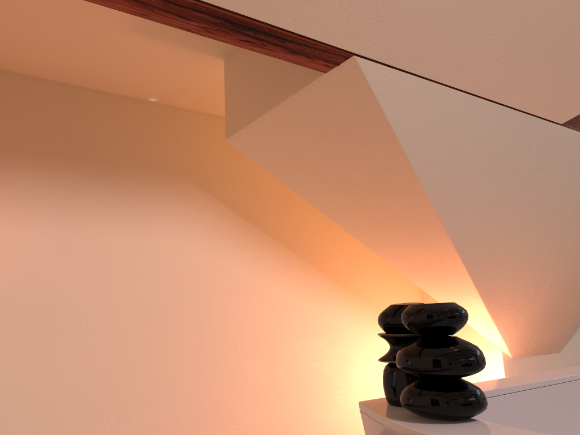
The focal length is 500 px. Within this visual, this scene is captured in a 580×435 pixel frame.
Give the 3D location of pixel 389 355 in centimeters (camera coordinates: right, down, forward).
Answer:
(21, 24, 103)

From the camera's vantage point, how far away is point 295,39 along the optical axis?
1.33 metres

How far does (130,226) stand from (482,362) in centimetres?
183

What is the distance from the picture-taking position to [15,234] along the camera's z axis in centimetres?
205

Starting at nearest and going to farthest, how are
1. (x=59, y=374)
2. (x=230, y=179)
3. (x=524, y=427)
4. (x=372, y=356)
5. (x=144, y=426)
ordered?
(x=524, y=427), (x=59, y=374), (x=144, y=426), (x=230, y=179), (x=372, y=356)

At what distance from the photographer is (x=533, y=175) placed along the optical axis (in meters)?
2.08

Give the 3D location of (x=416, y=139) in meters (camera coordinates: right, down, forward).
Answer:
(0.42, -0.33, 1.67)

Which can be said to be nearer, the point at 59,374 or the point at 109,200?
the point at 59,374

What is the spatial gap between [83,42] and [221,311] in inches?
52.9

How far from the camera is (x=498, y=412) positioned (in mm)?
1176

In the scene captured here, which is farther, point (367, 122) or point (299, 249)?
point (299, 249)

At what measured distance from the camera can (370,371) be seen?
2.99 meters

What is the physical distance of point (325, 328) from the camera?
2.85 m

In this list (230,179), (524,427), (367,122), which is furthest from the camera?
(230,179)

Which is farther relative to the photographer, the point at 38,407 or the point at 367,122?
the point at 38,407

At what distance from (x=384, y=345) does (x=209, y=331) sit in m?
1.17

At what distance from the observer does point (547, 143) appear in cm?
202

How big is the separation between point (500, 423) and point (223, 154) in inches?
76.1

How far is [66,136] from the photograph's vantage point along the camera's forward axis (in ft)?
7.35

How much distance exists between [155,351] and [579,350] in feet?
8.87

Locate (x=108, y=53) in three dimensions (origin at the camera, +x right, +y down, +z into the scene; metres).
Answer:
(-0.74, -0.75, 2.06)

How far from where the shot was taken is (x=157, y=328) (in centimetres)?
232

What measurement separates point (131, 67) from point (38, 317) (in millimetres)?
1122
